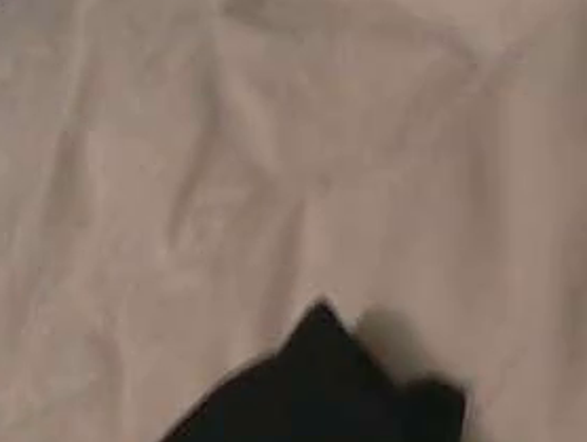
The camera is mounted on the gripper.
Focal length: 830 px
Query: Determine whether the spot at pixel (x=505, y=290) or the spot at pixel (x=186, y=89) is closer to the camera.
Result: Pretty sure it's the spot at pixel (x=505, y=290).
Query: For this image, determine the depth of the spot at pixel (x=357, y=182).
Result: Looks like 16.2 inches.
Query: What is the Euclidean distance between the spot at pixel (x=400, y=11) and the spot at pixel (x=193, y=388)?
Result: Straight line: 12.3 inches.
